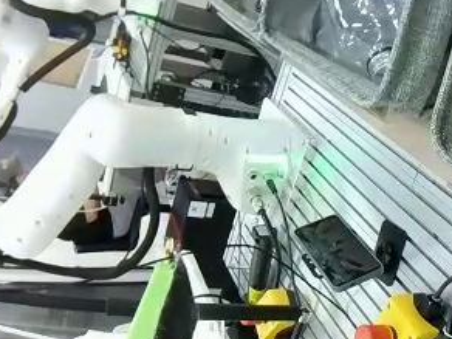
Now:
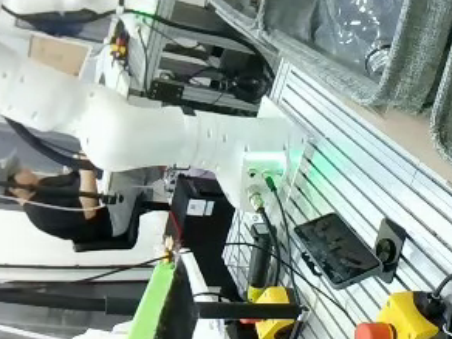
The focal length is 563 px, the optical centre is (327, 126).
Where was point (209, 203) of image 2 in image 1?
[210, 205]
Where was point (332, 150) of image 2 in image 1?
[332, 152]
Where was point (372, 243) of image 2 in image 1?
[373, 245]
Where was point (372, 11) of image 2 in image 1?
[373, 13]
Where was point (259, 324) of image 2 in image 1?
[259, 326]
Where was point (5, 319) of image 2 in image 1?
[6, 320]
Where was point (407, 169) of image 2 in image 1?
[408, 171]
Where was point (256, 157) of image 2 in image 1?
[257, 159]
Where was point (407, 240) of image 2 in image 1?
[408, 242]
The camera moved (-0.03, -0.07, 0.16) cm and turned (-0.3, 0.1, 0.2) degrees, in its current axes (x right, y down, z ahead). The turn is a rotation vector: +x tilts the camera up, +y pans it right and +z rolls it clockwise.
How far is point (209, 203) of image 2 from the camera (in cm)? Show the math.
In image 1: (210, 205)
Lens distortion: small
Corrected for the turn = (210, 205) rotated by (0.3, -0.1, -0.2) degrees = (209, 202)
Parallax in y = 202 - 203 = -1 px, too small to triangulate
Depth by eye ≈ 232.2 cm
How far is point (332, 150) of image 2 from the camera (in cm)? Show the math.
In image 1: (332, 152)
Lens distortion: small
Corrected for the turn = (332, 152) rotated by (0.3, -0.1, -0.2) degrees = (331, 149)
Parallax in x = 331 - 332 = -1 px, too small to triangulate
Depth by eye ≈ 95.2 cm
